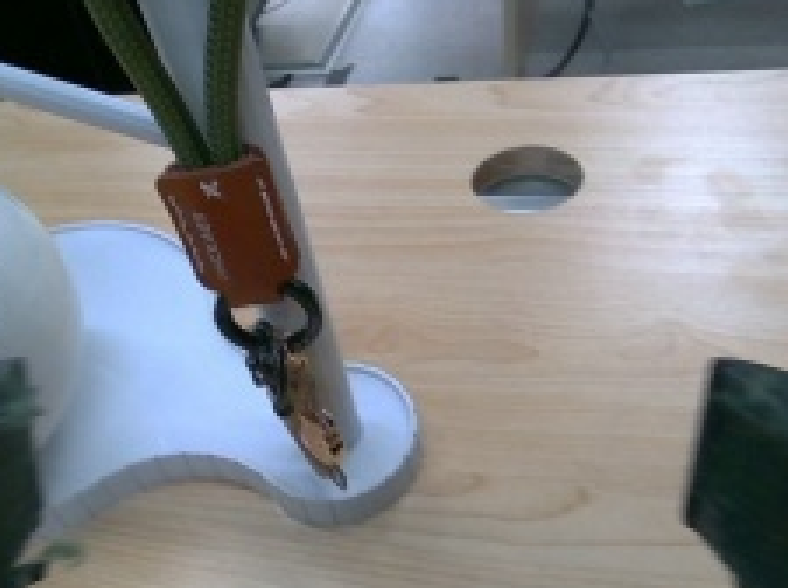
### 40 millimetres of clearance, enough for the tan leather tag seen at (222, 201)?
Yes.

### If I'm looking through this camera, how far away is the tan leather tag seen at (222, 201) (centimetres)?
16.4 centimetres.

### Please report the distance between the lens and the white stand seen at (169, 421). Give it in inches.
11.2 inches.

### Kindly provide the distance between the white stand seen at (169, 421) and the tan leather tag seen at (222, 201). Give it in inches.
5.4 inches.

